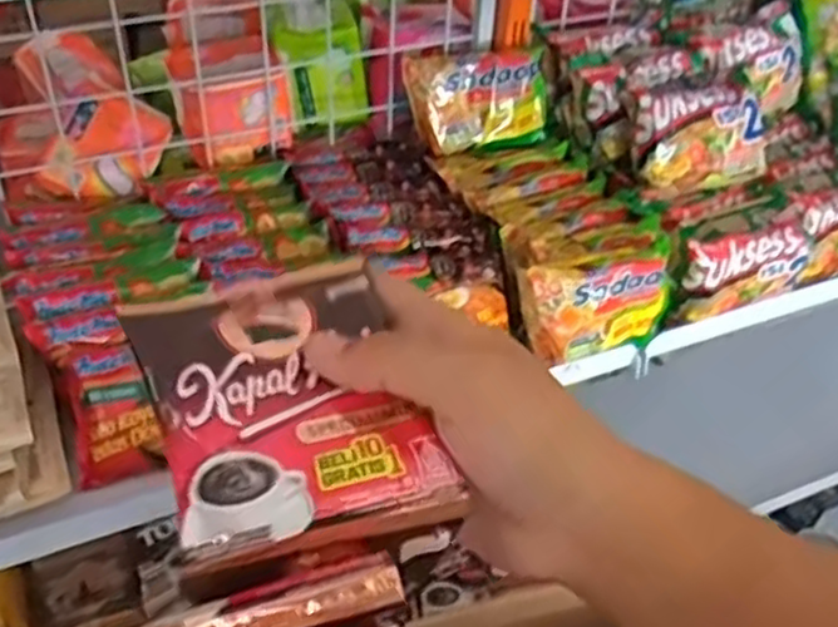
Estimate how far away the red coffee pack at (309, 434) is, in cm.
27.8
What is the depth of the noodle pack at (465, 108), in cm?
86.7
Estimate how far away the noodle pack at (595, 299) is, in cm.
75.3
